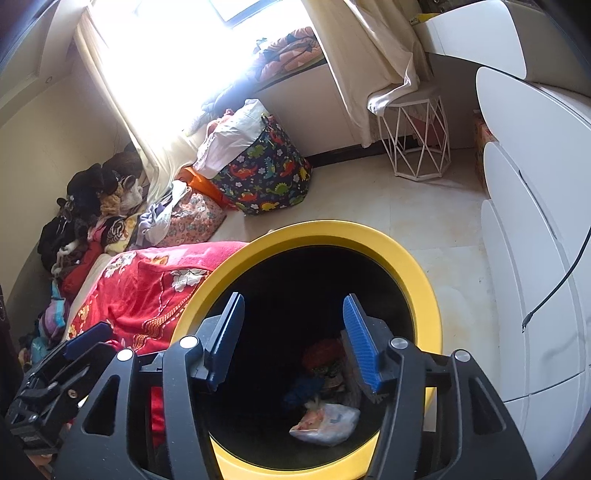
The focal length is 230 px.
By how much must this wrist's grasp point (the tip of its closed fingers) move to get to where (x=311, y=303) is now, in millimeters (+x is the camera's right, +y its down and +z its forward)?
(25, 52, 193)

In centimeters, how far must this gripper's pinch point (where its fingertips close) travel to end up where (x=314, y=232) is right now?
13.2

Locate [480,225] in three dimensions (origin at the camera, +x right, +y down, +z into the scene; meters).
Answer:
(0.719, -0.064, 0.650)

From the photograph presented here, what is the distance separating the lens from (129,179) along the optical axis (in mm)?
1448

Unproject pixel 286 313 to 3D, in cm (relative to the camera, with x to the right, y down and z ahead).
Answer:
(-1.2, 10.5, 32.5)

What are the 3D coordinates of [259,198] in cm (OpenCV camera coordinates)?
(-19.5, -24.9, 125.9)

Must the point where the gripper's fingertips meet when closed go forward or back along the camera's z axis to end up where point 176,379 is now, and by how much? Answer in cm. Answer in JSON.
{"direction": "back", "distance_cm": 7.5}

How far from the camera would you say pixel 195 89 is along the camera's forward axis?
1.468 metres

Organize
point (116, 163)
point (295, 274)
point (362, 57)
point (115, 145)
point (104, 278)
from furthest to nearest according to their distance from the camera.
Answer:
point (115, 145) > point (116, 163) > point (362, 57) > point (104, 278) > point (295, 274)

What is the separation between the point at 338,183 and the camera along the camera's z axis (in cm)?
127.0

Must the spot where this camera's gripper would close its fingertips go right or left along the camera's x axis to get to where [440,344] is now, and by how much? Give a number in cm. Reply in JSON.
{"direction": "right", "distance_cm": 9.0}

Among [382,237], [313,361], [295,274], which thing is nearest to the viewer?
[382,237]

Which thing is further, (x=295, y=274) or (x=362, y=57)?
(x=362, y=57)

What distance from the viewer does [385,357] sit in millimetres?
70

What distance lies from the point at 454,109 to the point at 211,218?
65.61 inches

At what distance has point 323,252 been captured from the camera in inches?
9.96

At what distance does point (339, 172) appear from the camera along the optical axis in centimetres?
133.0

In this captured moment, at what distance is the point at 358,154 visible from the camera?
4.311ft

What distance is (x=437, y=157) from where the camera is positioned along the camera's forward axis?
0.928m

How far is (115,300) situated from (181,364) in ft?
1.769

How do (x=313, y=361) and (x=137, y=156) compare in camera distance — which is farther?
(x=137, y=156)

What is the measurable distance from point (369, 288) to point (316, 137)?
130.1 cm

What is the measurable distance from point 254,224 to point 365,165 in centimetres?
76.4

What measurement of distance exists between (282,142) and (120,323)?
1.144 meters

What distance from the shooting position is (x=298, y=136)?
1.335 m

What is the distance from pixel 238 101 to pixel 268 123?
32.3 centimetres

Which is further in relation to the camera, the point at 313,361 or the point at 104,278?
the point at 104,278
